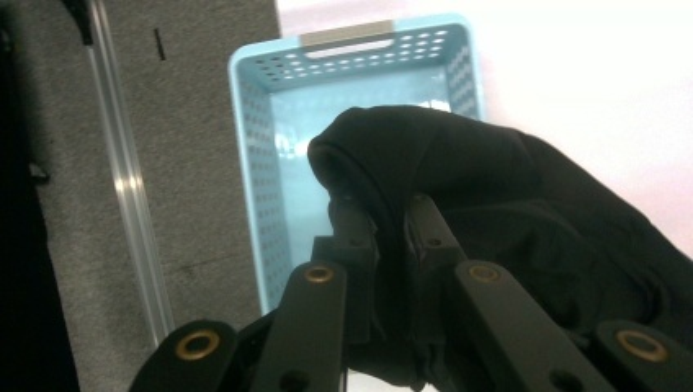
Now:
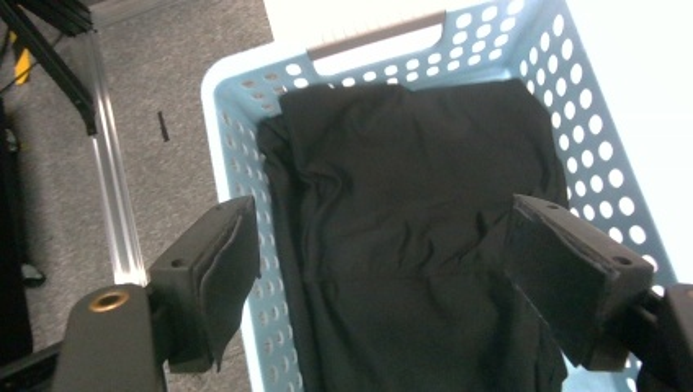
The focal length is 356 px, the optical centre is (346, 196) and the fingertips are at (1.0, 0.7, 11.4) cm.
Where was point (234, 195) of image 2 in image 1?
[247, 141]
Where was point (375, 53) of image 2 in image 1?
[348, 49]
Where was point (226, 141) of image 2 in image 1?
[243, 101]
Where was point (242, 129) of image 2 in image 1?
[255, 93]
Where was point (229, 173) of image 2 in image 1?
[244, 125]
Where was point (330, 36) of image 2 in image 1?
[318, 40]
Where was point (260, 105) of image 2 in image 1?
[267, 74]
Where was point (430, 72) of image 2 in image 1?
[387, 62]
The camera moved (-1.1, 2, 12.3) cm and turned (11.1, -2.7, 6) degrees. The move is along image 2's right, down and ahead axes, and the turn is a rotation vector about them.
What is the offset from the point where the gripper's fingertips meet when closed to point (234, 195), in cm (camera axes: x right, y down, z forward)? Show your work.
In image 1: (247, 141)
Lens distortion: small
With the camera's turn undone = (247, 141) rotated by (-11.1, 2.7, -6) degrees = (264, 220)
Shift in x = 264 - 234 = 30 px
Pixels from centre = 264 - 346 = -82 px
Depth = (focal length × move right - pixels from centre × move ahead) / shift = (356 × (-1.1) - (-82) × 12.3) / 30 = (-391.6 - (-1008.6)) / 30 = 617 / 30 = 20.6 cm
Right of the camera = (x - centre x) × depth / focal length = (234 - 346) × 20.6 / 356 = -6.5 cm
Down from the camera = (y - centre y) × depth / focal length = (195 - 196) × 20.6 / 356 = -0.1 cm
Offset = (right, down, depth) - fingertips = (-6.5, -0.1, 20.6) - (1.0, 0.7, 11.4) = (-7.5, -0.8, 9.2) cm
Would the fingertips close on that exact spot? no
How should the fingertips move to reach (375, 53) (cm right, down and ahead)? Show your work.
In image 1: (348, 49)
Lens distortion: small
With the camera's turn undone = (348, 49) rotated by (-11.1, 2.7, -6) degrees = (353, 124)
Shift in y = 124 - 53 = 71 px
Pixels from centre = 124 - 196 = -72 px
Depth = (focal length × move down - pixels from centre × move ahead) / shift = (356 × 2 - (-72) × 12.3) / 71 = (712 - (-885.6)) / 71 = 1597.6 / 71 = 22.5 cm
Right of the camera = (x - centre x) × depth / focal length = (375 - 346) × 22.5 / 356 = 1.8 cm
Down from the camera = (y - centre y) × depth / focal length = (53 - 196) × 22.5 / 356 = -9.0 cm
Offset = (right, down, depth) - fingertips = (1.8, -9.0, 22.5) - (1.0, 0.7, 11.4) = (0.8, -9.7, 11.1) cm
Would the fingertips close on that exact spot? no
